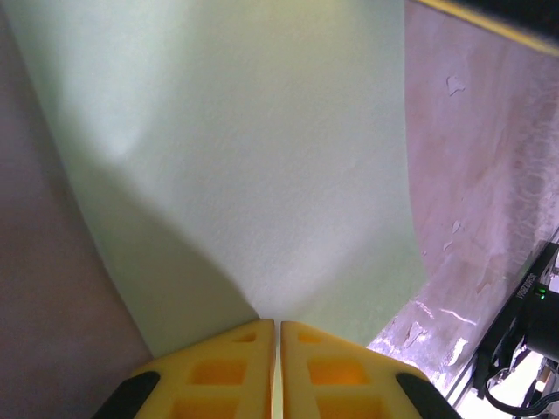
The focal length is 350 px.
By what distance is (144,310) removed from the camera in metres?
0.067

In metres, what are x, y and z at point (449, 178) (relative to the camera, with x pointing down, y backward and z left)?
(-0.015, -0.149, -0.076)

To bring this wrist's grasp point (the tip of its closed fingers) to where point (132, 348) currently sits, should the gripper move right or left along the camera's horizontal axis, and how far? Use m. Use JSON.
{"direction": "left", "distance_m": 0.029}

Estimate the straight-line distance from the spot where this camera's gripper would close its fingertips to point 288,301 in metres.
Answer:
0.010

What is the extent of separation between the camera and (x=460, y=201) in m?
0.165

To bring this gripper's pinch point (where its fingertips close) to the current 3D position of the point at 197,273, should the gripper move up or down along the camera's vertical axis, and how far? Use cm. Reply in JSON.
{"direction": "up", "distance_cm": 2.1}

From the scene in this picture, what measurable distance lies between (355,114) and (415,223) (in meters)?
0.063

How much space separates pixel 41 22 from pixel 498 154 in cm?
20.8

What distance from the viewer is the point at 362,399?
5.8 centimetres

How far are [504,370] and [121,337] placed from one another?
35.3cm

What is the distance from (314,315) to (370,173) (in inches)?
1.86

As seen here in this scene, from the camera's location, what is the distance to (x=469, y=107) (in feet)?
0.472

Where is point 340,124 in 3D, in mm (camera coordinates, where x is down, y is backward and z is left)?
(-23, -91, -18)

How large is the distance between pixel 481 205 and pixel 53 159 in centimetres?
20.2

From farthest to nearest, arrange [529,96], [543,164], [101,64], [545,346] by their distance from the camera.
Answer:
1. [545,346]
2. [543,164]
3. [529,96]
4. [101,64]

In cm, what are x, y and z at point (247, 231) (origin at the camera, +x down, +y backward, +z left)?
(0.4, -7.9, 0.6)

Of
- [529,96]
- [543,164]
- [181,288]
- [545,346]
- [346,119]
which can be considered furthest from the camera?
[545,346]

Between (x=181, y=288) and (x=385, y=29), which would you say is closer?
(x=181, y=288)

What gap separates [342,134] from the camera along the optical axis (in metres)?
0.093

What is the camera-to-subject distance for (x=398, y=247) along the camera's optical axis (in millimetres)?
133

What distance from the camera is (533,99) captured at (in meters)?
0.203

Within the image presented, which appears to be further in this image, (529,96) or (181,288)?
(529,96)

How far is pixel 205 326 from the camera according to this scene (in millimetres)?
78

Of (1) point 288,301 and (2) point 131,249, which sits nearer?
(2) point 131,249

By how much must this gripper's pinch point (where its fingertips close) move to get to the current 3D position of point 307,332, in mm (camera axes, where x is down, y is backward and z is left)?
(-6, 11, -7)

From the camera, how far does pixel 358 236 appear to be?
11.2cm

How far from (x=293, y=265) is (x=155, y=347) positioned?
0.131 ft
